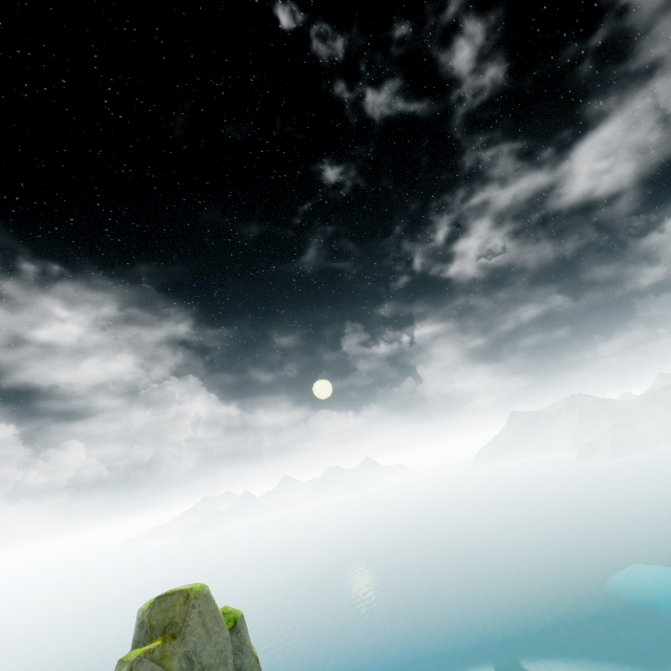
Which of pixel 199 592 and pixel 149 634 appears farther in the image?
pixel 199 592

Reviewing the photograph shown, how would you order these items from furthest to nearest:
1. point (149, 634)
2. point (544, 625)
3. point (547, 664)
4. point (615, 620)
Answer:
1. point (544, 625)
2. point (615, 620)
3. point (547, 664)
4. point (149, 634)

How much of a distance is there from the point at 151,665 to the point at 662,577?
104 meters

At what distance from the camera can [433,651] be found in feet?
240

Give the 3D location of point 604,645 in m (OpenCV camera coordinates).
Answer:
(53.40, 61.52, 66.62)

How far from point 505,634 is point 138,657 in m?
102

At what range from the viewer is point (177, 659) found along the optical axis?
31.5 ft

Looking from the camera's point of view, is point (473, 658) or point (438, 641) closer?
point (473, 658)

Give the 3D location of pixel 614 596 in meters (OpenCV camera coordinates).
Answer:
(61.52, 57.37, 73.88)

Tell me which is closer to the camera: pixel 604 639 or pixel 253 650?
pixel 253 650

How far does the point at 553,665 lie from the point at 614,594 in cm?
2265

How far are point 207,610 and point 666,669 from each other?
89616mm

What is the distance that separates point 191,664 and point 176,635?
863mm

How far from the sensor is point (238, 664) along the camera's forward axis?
36.6 ft

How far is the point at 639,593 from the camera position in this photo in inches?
2724

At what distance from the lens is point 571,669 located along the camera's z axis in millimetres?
61875

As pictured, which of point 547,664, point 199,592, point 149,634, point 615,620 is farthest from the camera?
point 615,620

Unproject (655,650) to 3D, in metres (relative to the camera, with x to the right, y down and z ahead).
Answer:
(57.79, 56.84, 60.53)

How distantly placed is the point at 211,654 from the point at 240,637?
1.52m

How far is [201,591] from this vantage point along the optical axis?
37.2 feet

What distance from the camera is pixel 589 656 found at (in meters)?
63.5

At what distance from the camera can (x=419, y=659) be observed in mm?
71188

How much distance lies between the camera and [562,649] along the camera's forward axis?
67438 millimetres
